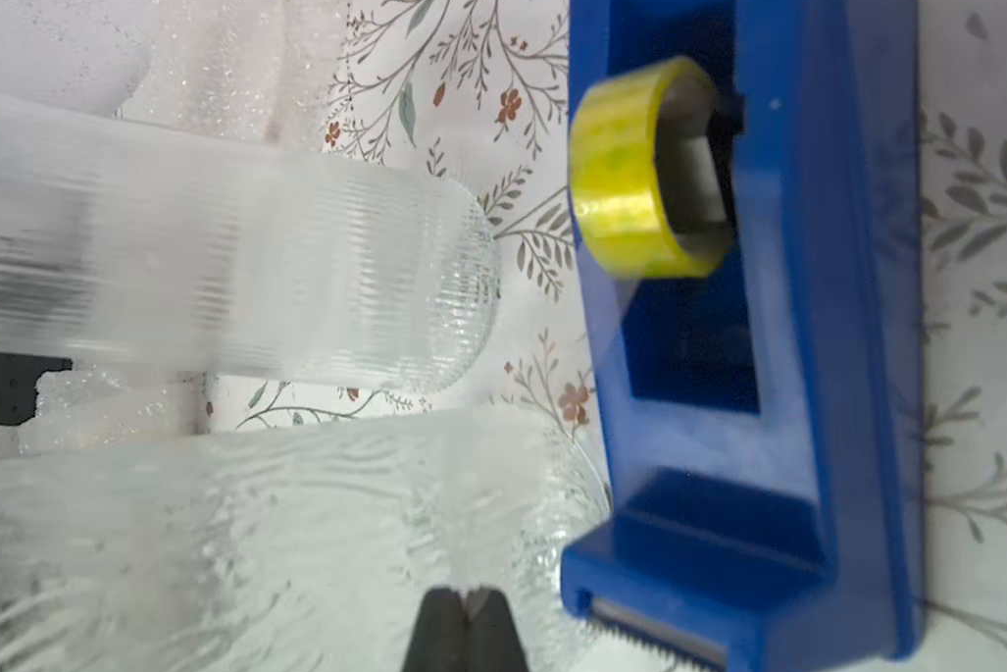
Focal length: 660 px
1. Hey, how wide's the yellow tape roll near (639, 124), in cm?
~2.7 centimetres.
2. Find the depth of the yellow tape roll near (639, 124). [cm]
~12.7 centimetres.
